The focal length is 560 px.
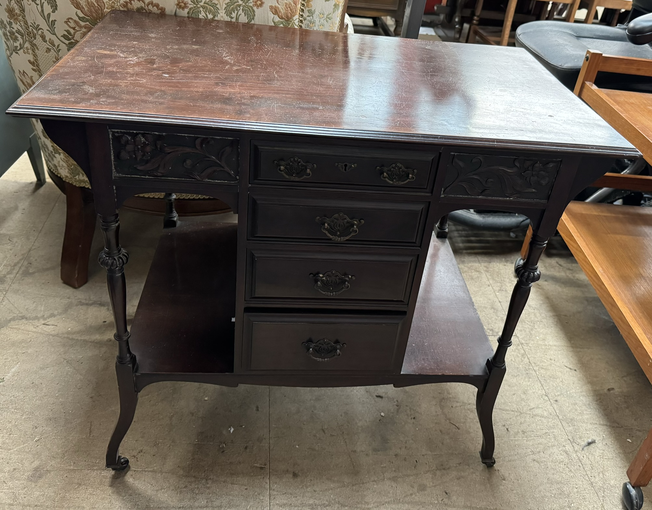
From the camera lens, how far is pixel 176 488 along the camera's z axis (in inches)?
46.1

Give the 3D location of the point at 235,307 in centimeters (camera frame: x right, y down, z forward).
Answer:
(-17, 10, 106)

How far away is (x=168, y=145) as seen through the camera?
852 millimetres

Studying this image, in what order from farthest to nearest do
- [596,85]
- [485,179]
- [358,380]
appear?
[596,85] → [358,380] → [485,179]

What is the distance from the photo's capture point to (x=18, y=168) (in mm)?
2180

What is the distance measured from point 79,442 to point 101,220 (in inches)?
23.4

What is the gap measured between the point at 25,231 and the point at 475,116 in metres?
1.56

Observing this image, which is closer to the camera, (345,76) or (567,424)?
(345,76)

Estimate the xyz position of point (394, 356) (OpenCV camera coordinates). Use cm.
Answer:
(14, 21, 113)

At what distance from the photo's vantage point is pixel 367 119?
871 millimetres

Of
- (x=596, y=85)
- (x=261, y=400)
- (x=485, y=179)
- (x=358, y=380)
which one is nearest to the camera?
(x=485, y=179)

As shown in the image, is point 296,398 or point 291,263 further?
point 296,398

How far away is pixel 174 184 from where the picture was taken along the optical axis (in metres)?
0.89

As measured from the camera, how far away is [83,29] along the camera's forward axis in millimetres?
1283

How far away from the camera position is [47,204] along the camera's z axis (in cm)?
198

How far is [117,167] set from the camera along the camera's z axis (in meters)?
0.87

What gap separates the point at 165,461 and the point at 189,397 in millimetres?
183

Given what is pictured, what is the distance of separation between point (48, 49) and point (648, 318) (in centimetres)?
156

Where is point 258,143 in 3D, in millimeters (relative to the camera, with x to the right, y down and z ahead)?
(-104, -171, 852)

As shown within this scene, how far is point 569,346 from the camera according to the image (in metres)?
1.66

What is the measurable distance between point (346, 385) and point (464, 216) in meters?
1.05

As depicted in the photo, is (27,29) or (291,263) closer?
(291,263)

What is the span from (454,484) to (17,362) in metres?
1.11
